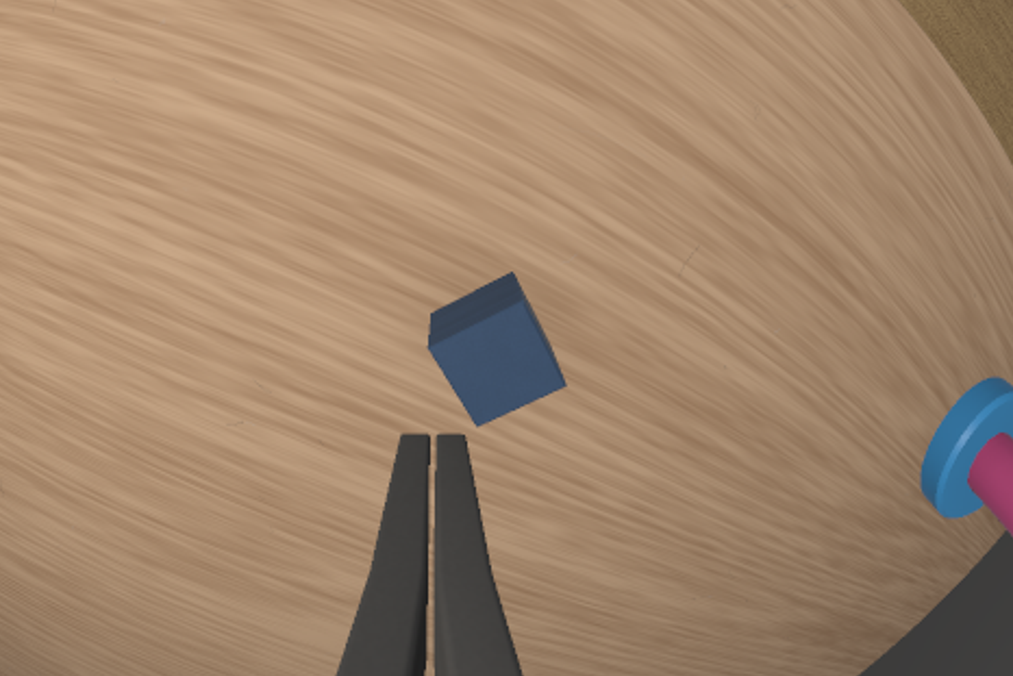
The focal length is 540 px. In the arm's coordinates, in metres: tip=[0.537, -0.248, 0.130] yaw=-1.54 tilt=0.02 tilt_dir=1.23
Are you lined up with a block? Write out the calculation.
Block: at (494, 351)
Going straight down, the gripper lands at: (442, 284)
Error right in the image ≈ 0.017 m
Error up in the image ≈ -0.011 m
Image right, in the arm's axes = (cos(yaw), sin(yaw)) = (cos(-1.54), sin(-1.54)) = (0.031, -1.000)
Image up, in the arm's axes = (-sin(yaw), cos(yaw)) = (1.000, 0.031)
Move = error right · image right + error up · image up = 0.017 · (0.031, -1.000) + (-0.011) · (1.000, 0.031) = (-0.010, -0.017) m
Target = tip + move = (0.537, -0.248) + (-0.010, -0.017) = (0.527, -0.265) m
Length of the move = √((-0.010)² + (-0.017)²) = 0.01972 m
Lined up (within 0.02 m)? 0.01972 < 0.02, so yes
